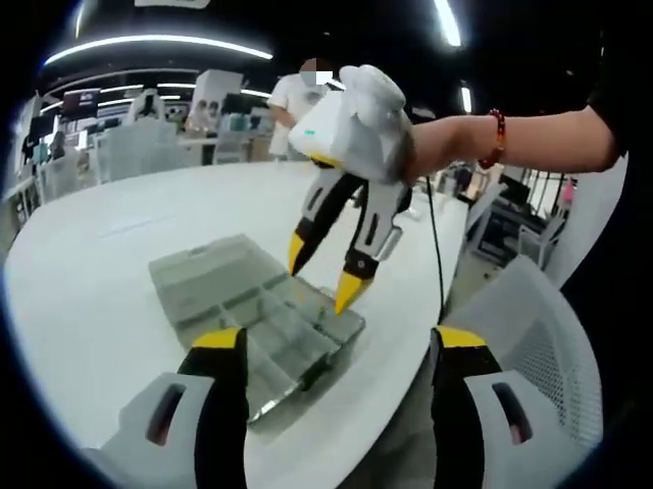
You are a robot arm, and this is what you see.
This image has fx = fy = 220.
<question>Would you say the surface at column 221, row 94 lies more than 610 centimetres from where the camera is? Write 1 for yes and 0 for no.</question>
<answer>0</answer>
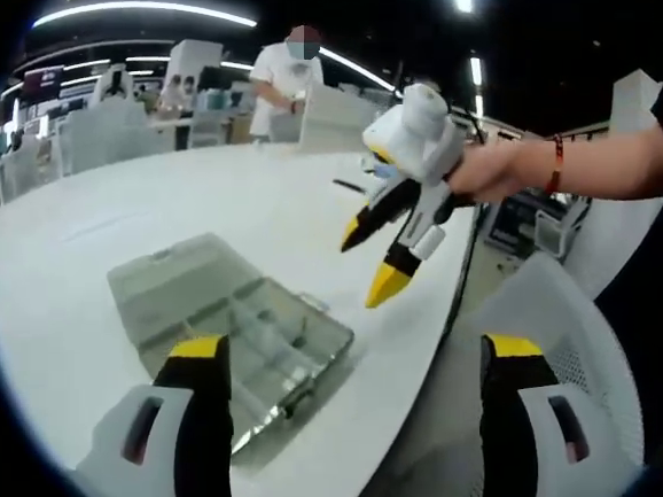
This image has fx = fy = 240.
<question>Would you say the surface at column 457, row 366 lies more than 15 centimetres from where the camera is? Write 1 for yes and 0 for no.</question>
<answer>1</answer>
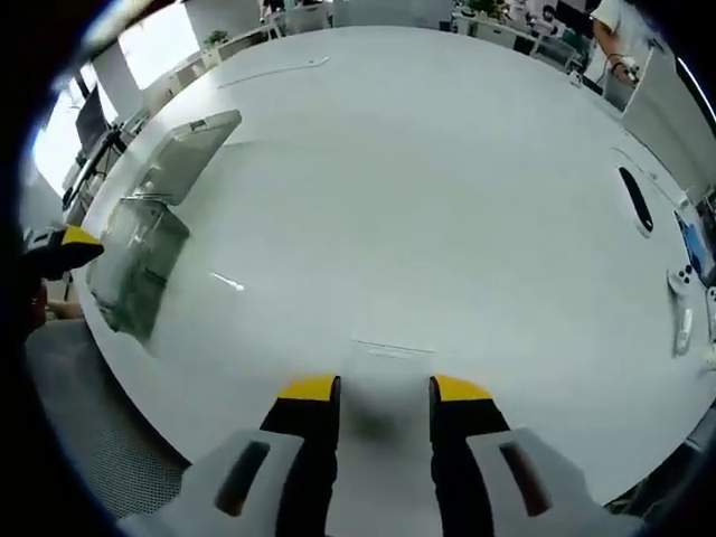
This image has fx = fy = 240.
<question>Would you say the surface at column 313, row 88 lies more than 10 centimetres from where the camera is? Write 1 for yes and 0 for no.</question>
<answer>1</answer>
